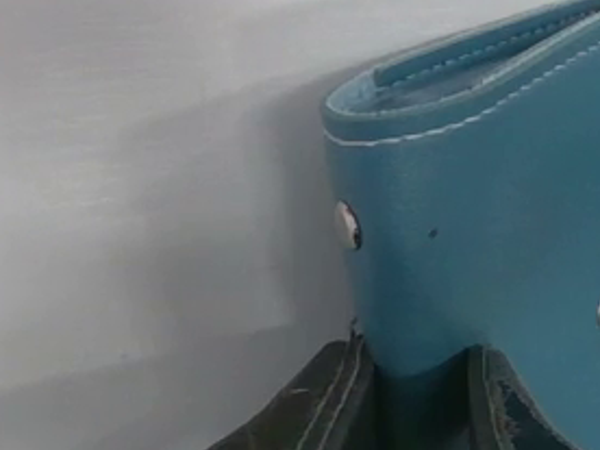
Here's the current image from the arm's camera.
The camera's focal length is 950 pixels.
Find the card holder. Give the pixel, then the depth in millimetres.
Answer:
(529, 207), 136 mm
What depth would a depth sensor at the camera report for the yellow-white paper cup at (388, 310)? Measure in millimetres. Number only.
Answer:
No yellow-white paper cup visible.
